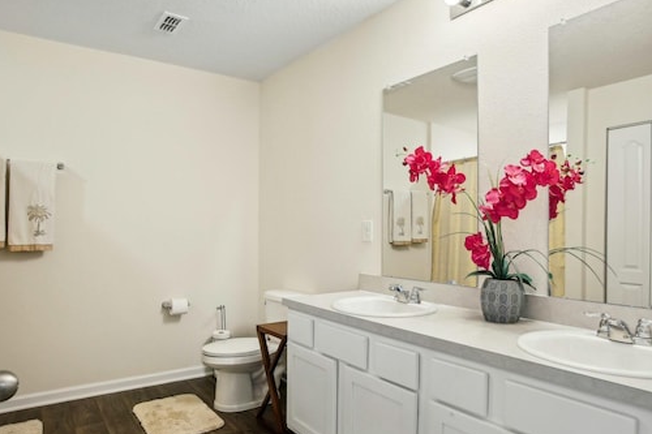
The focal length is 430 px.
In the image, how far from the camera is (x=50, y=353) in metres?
2.75

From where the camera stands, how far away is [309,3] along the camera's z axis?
243cm

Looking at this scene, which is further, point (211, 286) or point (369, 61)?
point (211, 286)

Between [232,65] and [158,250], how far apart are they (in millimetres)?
1541

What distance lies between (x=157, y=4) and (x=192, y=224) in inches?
62.7

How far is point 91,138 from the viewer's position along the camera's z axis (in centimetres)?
295

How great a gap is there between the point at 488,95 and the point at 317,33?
1291 millimetres

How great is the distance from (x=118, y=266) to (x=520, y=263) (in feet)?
8.58

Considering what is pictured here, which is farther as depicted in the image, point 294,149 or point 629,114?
point 294,149

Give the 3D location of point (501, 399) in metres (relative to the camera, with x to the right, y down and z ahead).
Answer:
(0.52, 0.55, 1.31)

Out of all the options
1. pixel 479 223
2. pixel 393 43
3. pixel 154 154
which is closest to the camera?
pixel 479 223

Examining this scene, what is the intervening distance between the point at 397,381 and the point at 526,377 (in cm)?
52

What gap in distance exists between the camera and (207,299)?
342 centimetres

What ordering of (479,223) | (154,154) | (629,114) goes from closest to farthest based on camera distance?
(629,114)
(479,223)
(154,154)

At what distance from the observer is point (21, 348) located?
2.66 m

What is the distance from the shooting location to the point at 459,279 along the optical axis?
2.08 m

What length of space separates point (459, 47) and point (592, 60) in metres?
0.61

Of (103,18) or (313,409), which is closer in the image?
(313,409)

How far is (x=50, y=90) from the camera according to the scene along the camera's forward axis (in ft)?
9.19

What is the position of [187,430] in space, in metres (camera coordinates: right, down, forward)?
(-0.80, 1.23, 2.39)

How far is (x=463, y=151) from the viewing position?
2.09 meters

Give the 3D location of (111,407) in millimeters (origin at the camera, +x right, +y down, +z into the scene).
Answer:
(-1407, 1249, 2696)

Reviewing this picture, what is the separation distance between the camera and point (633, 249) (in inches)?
61.8
